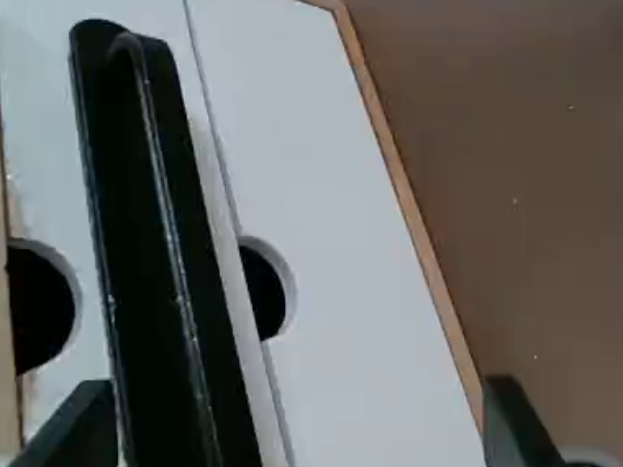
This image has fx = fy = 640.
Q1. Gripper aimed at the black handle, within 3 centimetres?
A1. Nope

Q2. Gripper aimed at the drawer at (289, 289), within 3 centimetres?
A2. Yep

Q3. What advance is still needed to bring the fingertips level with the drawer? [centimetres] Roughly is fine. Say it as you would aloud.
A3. Nine centimetres

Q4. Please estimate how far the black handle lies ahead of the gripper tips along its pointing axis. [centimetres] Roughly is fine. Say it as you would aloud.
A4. Four centimetres

